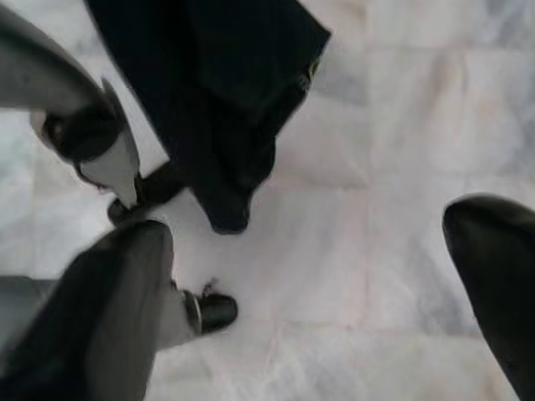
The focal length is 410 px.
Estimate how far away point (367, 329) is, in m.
0.75
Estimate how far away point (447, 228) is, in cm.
10.3
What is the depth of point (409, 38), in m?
0.89
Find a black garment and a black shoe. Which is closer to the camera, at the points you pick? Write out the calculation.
Black garment: at (498, 235), depth: about 7.9 cm
Black shoe: at (212, 312), depth: about 69.5 cm
Compare the depths: 7.9 < 69.5
Closer: black garment
